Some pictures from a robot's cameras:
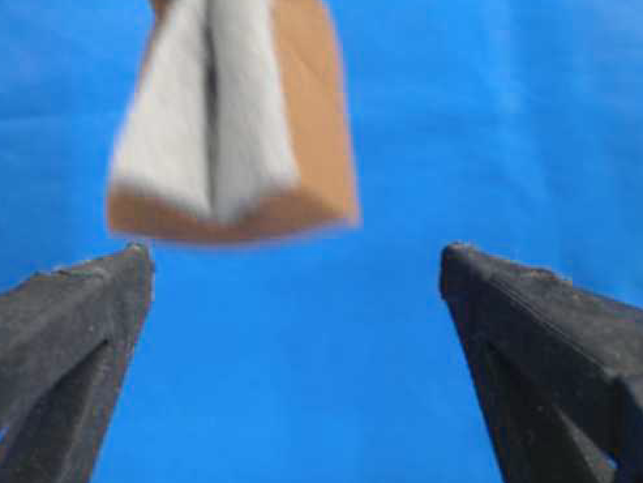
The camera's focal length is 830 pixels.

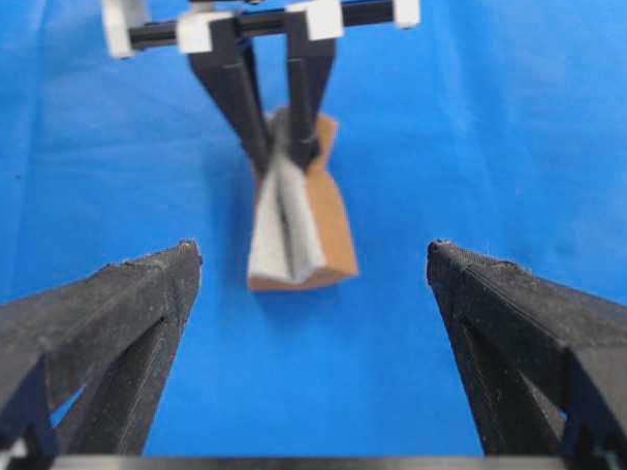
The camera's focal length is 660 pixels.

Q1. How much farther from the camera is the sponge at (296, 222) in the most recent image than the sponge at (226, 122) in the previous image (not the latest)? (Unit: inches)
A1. 5.9 inches

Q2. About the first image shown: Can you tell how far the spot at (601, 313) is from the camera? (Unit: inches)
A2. around 4.6 inches

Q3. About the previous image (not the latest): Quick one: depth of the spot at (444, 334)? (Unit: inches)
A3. around 12.8 inches

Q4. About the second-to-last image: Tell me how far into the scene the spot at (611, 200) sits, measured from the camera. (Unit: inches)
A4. around 13.3 inches

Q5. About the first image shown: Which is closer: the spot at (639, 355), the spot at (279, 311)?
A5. the spot at (639, 355)

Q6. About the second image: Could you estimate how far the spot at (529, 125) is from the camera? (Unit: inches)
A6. around 15.0 inches

